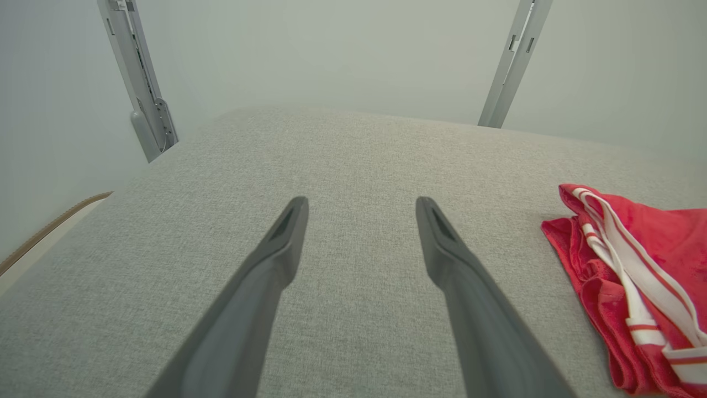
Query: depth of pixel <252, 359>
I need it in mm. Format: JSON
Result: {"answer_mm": 62}
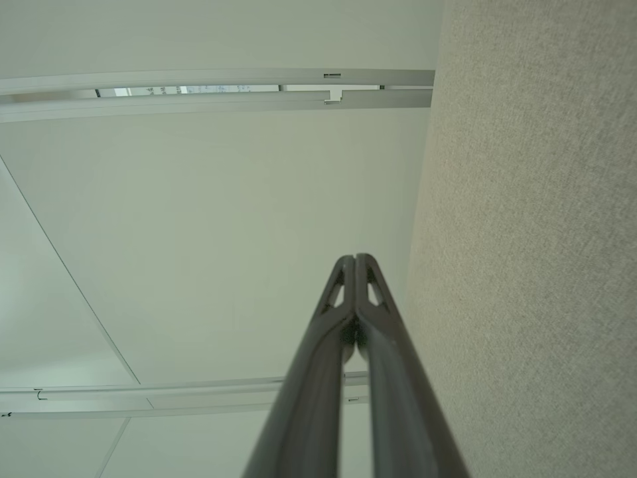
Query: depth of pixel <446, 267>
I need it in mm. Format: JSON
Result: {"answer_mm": 342}
